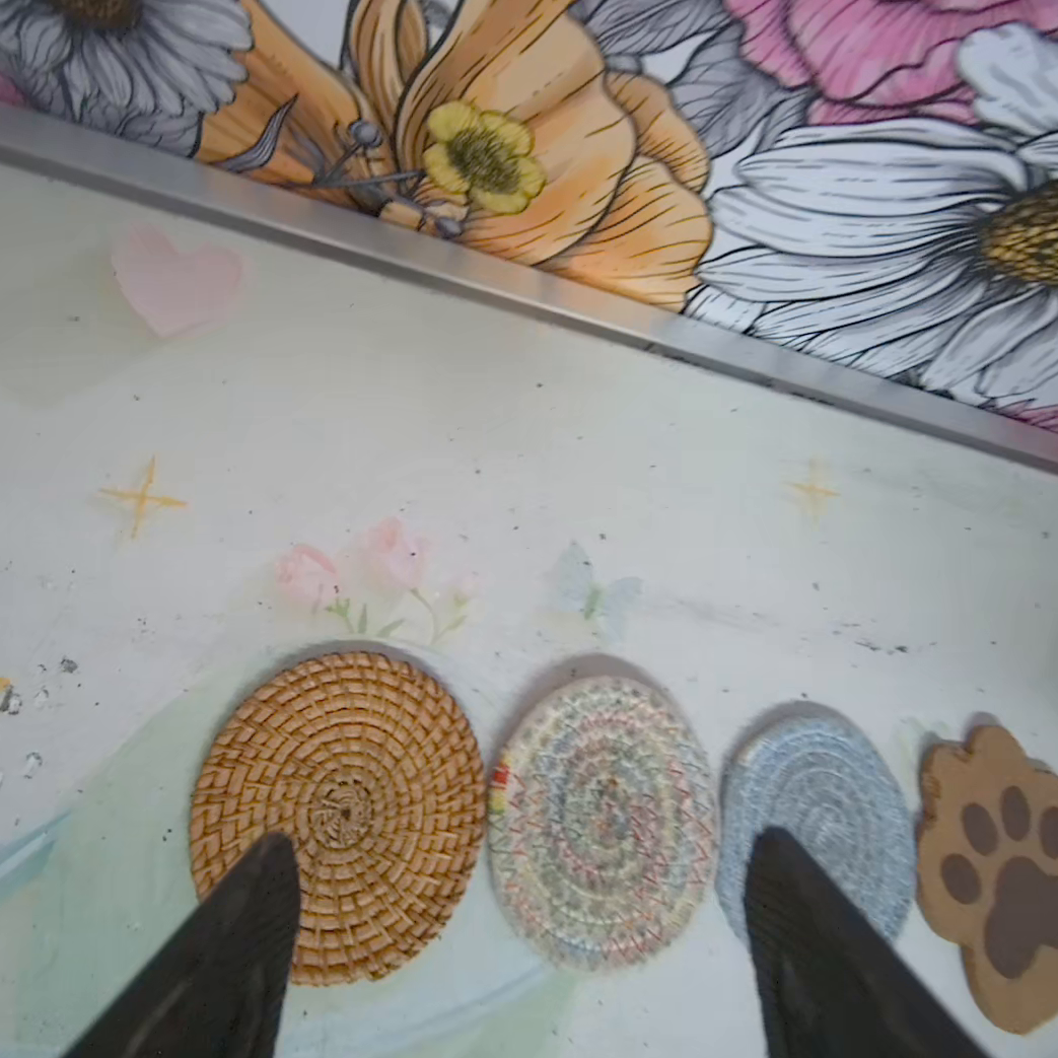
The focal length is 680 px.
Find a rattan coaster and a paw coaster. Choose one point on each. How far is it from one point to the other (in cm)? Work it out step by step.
Rattan coaster: at (345, 763), depth ≈ 26.2 cm
Paw coaster: at (1001, 839), depth ≈ 34.3 cm
Gap across the image ≈ 31.5 cm
Depth gap = 34.3 - 26.2 = 8.1 cm
Distance = √(gap across the image² + depth gap²) = √(31.5² + 8.1²) = 32.5 cm
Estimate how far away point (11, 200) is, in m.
0.289
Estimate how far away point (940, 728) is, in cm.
36.0
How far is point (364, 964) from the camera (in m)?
0.245
